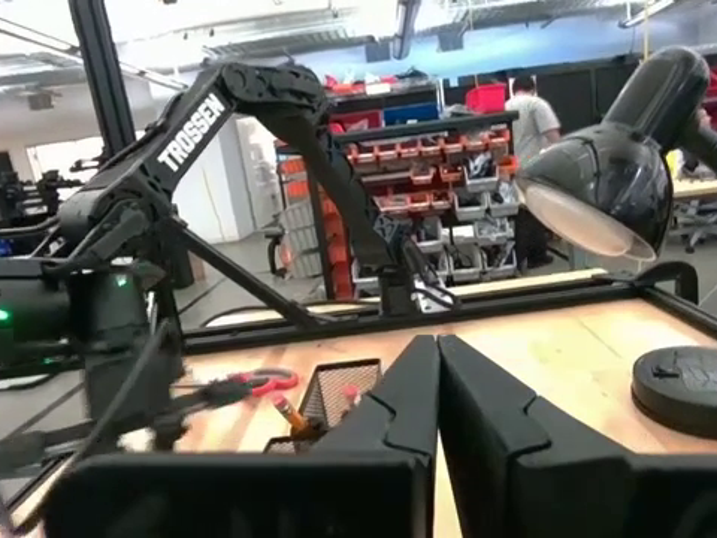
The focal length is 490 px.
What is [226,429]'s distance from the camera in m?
0.526

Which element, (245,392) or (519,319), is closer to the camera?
(245,392)

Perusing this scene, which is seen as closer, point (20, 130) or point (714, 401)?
point (714, 401)

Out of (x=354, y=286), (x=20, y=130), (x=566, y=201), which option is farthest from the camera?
(x=20, y=130)

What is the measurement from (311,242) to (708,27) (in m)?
4.328

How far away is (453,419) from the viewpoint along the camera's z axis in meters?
0.082

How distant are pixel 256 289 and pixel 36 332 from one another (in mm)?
397

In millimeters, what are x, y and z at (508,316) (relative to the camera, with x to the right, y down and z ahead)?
(227, 71, 719)

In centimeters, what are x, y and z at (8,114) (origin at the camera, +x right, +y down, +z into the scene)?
(-317.9, -140.6, 455.3)

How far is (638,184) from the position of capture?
0.346 m

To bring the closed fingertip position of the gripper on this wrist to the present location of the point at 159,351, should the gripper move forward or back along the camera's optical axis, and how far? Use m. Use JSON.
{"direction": "forward", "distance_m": 0.270}

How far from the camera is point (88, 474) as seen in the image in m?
0.036

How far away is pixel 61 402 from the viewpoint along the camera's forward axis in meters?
2.661

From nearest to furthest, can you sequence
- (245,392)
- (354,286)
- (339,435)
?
(339,435)
(245,392)
(354,286)

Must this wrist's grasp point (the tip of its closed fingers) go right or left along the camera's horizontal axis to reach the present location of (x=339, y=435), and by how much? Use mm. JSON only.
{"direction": "left", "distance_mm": 19}

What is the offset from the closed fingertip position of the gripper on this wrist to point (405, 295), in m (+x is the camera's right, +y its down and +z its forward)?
(0.055, 0.021, 0.626)

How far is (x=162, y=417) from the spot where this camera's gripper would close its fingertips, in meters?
0.320

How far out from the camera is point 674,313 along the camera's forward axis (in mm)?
628

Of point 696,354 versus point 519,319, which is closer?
point 696,354

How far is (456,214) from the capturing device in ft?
7.209

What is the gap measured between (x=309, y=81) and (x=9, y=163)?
204.58 inches

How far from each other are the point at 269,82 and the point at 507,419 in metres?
0.528

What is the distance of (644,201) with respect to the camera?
0.345 metres

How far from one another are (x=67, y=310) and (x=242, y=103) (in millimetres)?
266

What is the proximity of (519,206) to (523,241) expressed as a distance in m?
0.180

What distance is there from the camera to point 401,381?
7.9 centimetres

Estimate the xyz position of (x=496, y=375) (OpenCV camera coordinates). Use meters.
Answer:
(0.023, 0.018, 0.079)
